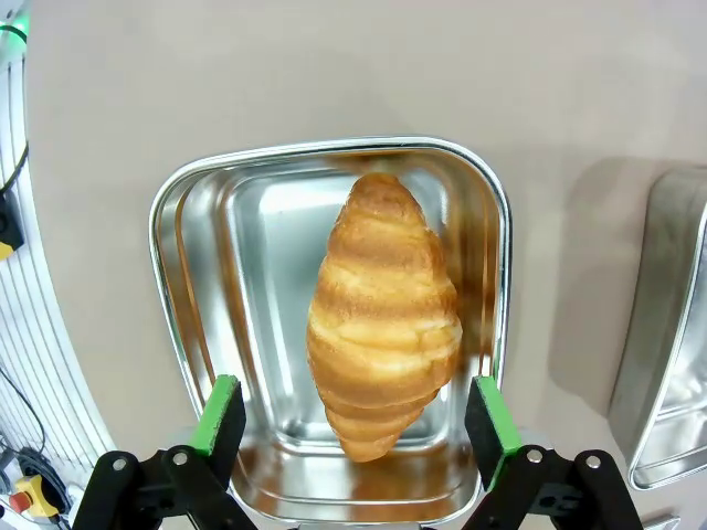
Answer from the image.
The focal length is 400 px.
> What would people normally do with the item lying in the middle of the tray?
It is a pastry that people normally eat, often for breakfast or as a snack.
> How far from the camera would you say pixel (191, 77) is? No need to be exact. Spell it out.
One hundred sixty-seven millimetres.
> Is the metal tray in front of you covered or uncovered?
Uncovered, open at the top
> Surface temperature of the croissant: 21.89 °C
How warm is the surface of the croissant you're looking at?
The croissant's surface is at 21.89 °C.
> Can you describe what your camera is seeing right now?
A golden-brown croissant lies in a shiny metal tray on a pale surface, with my two black and green gripper fingers reaching in from the bottom. Part of another metal container is visible at the right edge. On the left there is a ribbed white surface with some dark cables and a few yellow and black parts.
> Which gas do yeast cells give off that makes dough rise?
Carbon dioxide
